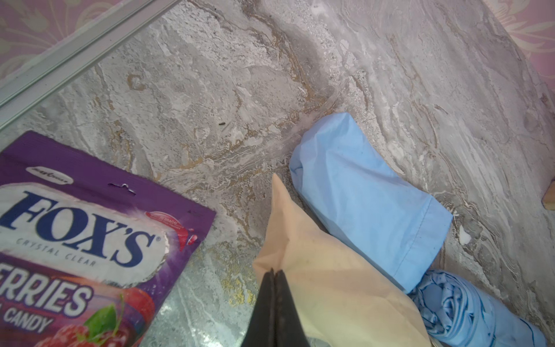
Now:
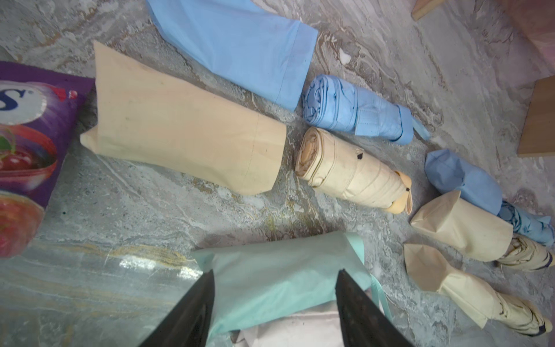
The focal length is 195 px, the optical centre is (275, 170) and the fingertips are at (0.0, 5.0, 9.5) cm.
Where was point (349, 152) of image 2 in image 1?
out of view
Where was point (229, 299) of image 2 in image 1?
out of view
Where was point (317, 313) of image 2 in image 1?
out of view
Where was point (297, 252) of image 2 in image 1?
out of view
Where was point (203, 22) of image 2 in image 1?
[340, 185]
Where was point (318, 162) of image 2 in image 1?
out of view
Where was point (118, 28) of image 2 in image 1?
[253, 163]
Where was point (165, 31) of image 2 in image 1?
[304, 184]
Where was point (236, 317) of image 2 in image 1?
out of view
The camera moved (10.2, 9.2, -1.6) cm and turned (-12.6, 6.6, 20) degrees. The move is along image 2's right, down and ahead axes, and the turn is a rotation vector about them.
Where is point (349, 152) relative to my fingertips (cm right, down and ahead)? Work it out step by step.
In image 1: out of view, so can't triangulate
Depth ~ 21.7 cm
Right of the camera = (x - centre x) * depth / focal length = (349 - 275) * 21.7 / 195 = 8.2 cm
Down from the camera = (y - centre y) * depth / focal length = (152 - 170) * 21.7 / 195 = -2.0 cm
Offset = (right, down, depth) - fingertips = (8.2, -2.0, 21.7) - (0.0, 5.0, 9.5) = (8.2, -7.0, 12.2) cm
Between the fingers? no
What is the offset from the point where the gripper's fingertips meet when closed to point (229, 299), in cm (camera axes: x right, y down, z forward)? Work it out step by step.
In image 1: out of view, so can't triangulate
Depth ~ 16.2 cm
Right of the camera ~ -3.8 cm
Down from the camera ~ 10.0 cm
Offset = (right, down, depth) - fingertips = (-3.8, 10.0, 16.2) - (0.0, 5.0, 9.5) = (-3.8, 5.0, 6.7) cm
Between the fingers? no
